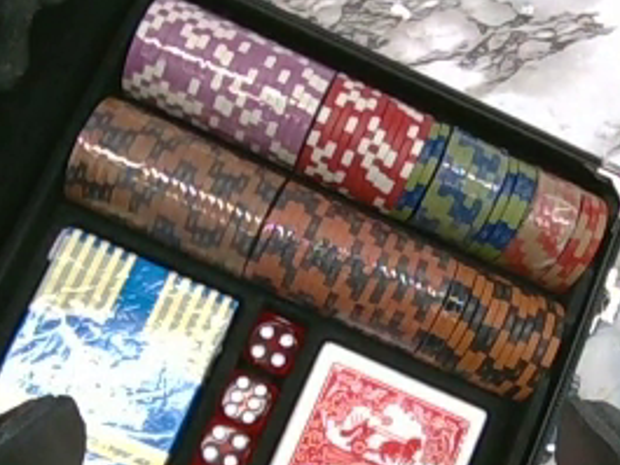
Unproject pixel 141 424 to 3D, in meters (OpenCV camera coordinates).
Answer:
(-0.057, 0.065, 0.311)

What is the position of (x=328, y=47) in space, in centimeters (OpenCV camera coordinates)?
(0.7, -6.7, 34.3)

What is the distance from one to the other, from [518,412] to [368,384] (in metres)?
0.06

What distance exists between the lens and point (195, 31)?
0.32 meters

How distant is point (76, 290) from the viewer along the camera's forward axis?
319mm

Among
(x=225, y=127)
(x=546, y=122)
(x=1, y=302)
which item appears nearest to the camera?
(x=1, y=302)

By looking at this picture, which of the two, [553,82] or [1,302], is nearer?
[1,302]

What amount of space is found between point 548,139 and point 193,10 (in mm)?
137

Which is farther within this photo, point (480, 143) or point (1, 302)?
point (480, 143)

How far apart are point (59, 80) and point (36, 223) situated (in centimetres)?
5.0

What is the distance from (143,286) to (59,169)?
0.05 metres

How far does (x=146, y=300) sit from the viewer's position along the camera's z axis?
1.051 feet

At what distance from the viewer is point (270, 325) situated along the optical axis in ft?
1.06

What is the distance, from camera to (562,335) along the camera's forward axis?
31.7cm

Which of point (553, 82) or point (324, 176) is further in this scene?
point (553, 82)

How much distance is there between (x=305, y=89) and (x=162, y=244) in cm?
7.4

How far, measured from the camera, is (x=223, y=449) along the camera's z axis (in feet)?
1.03

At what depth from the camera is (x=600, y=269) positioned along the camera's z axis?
334 millimetres

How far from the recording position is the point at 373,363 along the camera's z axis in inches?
12.87

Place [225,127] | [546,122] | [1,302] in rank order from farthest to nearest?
[546,122] → [225,127] → [1,302]

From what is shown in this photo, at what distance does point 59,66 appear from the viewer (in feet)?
1.06

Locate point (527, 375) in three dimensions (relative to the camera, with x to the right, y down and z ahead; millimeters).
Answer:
(76, 50, 313)

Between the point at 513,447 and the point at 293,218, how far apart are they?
0.11 metres
